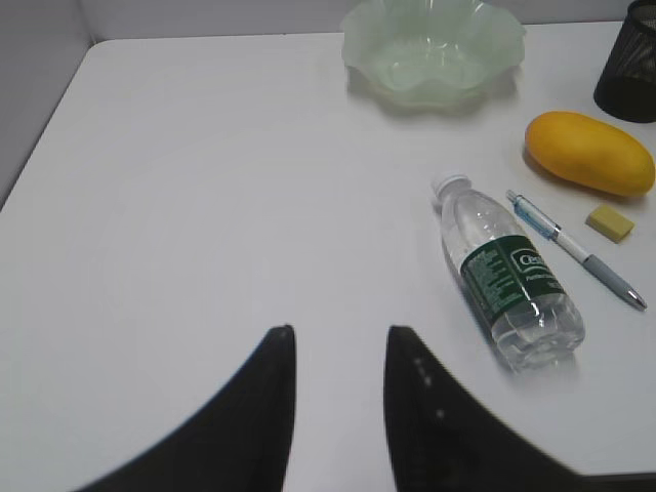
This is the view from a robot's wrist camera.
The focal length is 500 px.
The approach-axis offset between the TCP and the yellow mango is 35.0 cm.
Distance from the fingertips to the small yellow eraser block: 40.5 cm.
Measured at the fingertips, my distance to the bottle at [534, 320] is 26.0 cm.
